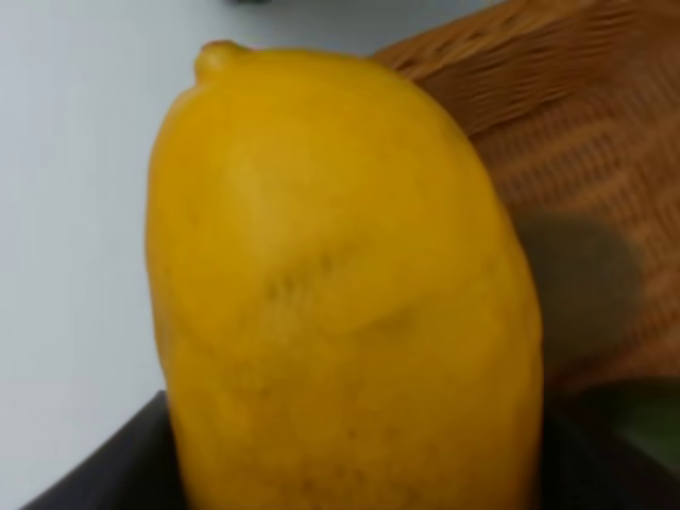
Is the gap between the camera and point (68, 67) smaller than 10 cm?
no
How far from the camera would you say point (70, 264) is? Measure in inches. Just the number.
10.3
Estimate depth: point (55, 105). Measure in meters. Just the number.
0.265
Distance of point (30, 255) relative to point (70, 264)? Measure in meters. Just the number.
0.015
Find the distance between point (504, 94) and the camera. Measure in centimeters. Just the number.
26.4
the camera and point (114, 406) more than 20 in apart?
no
